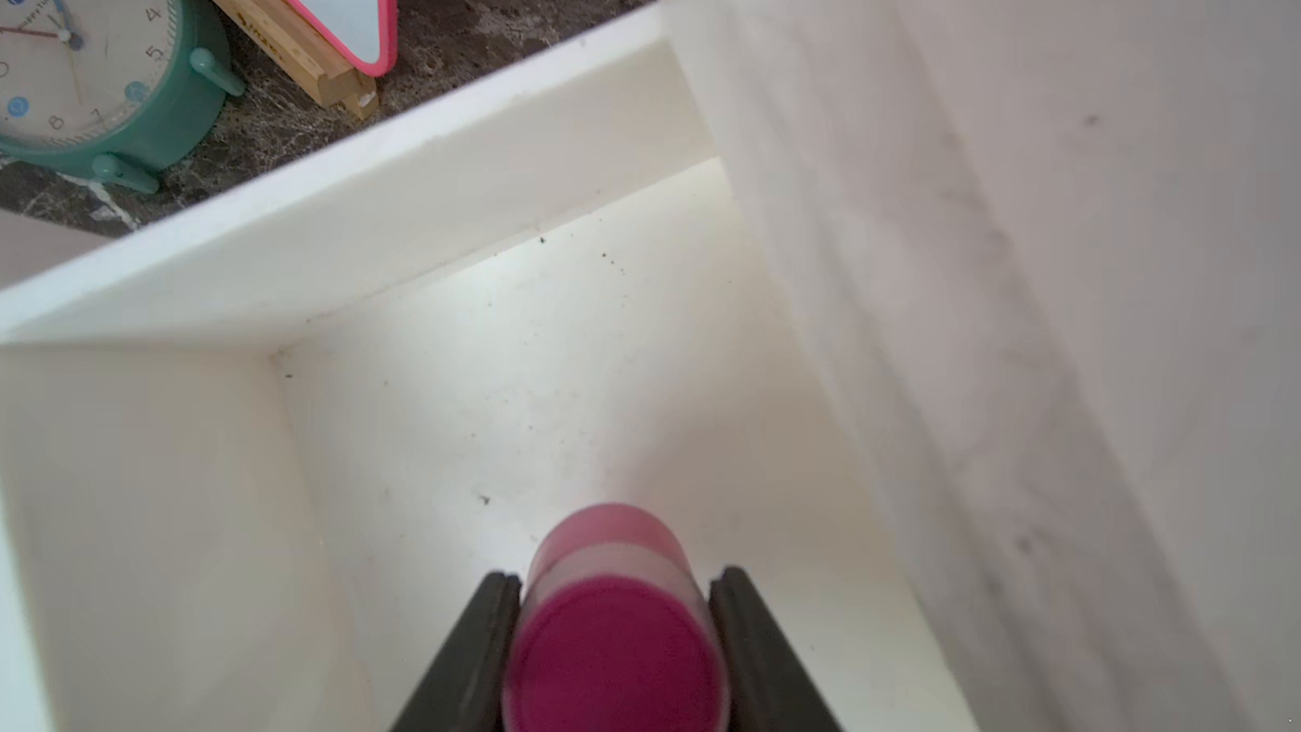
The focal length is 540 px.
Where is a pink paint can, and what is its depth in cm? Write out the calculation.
Location: (617, 672)
Opposite edges: (512, 639), (720, 639)
Span in pixels = 720 - 512 = 208 px
True span ≈ 2.8 cm
Distance from the camera = focal length * true span / span in pixels = 540 * 2.8 / 208 = 7.3 cm
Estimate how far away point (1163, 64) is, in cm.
6.0
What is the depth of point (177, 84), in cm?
27.6
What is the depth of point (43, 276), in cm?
8.0
